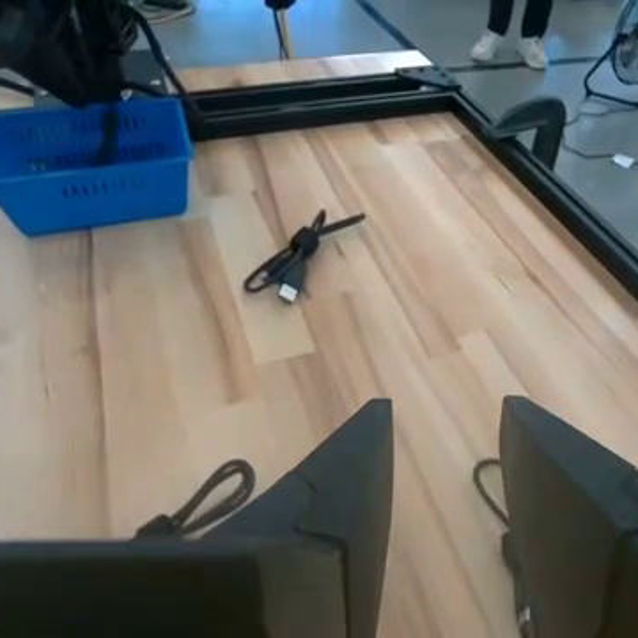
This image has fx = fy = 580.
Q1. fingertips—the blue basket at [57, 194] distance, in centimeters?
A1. 42.5

